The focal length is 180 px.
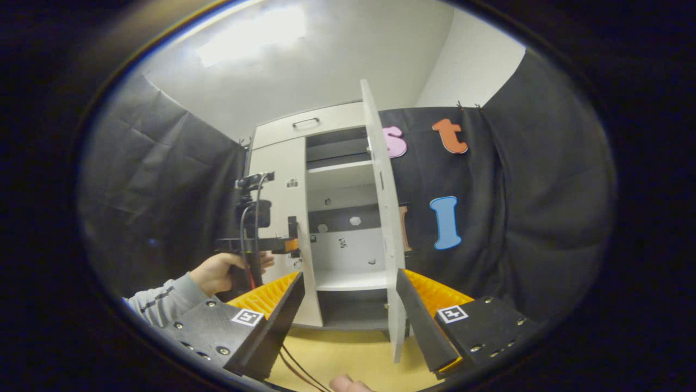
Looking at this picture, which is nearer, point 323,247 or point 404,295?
point 404,295

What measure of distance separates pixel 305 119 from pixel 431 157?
2.050 ft

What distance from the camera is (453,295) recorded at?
3.28 inches

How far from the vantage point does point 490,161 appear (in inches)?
26.07

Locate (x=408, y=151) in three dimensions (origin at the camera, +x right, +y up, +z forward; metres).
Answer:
(0.302, 0.284, 0.825)

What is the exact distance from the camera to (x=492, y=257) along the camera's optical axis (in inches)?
25.11

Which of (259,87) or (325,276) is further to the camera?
(259,87)

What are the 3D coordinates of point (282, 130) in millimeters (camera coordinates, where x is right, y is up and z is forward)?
(-266, 316, 604)

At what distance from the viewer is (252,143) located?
60.8 centimetres

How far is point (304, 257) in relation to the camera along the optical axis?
0.504 meters

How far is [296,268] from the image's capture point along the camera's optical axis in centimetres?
49.3

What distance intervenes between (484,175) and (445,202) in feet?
0.927

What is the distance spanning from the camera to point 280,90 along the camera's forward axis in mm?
1375

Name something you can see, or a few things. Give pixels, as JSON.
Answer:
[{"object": "floor", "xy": [348, 354]}]

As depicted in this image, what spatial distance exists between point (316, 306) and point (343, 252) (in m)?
0.313

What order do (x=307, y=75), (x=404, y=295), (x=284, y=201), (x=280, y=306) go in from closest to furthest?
(x=280, y=306) < (x=404, y=295) < (x=284, y=201) < (x=307, y=75)

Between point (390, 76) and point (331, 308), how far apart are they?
2222 millimetres

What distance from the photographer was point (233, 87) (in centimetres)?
114.7
